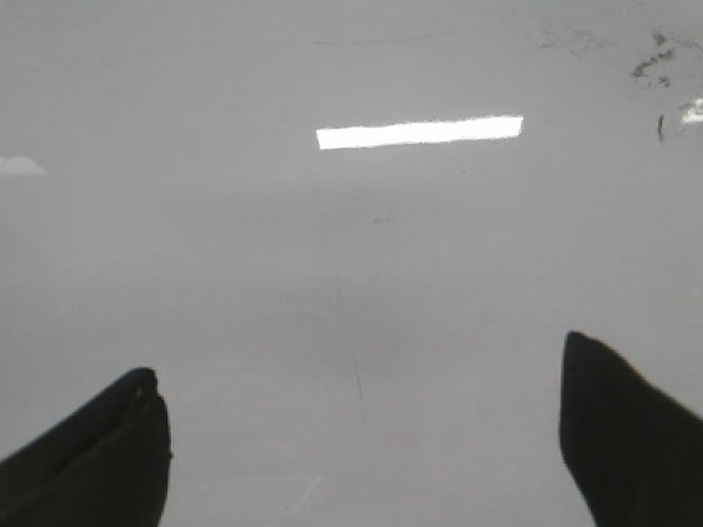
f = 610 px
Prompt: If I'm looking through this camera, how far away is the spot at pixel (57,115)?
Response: roughly 13.7 inches

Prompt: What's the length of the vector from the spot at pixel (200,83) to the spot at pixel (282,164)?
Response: roughly 2.5 inches

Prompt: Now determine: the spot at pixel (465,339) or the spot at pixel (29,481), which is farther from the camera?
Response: the spot at pixel (465,339)

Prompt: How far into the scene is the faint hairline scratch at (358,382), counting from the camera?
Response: roughly 13.5 inches

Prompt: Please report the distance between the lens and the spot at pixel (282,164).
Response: roughly 13.3 inches

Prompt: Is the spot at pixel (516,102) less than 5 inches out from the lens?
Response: no

